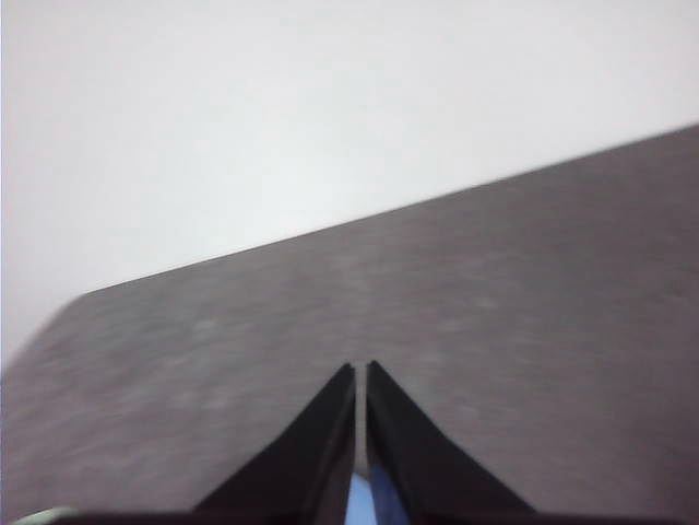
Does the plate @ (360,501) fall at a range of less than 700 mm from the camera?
yep

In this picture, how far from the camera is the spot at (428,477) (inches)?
Depth: 2.9 in.

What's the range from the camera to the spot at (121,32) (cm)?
68.8 cm from the camera.

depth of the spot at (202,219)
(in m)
It's about 0.851 m away.

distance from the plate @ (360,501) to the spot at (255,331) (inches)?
It comes to 12.8 in.

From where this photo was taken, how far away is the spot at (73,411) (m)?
It's about 0.669 m away.

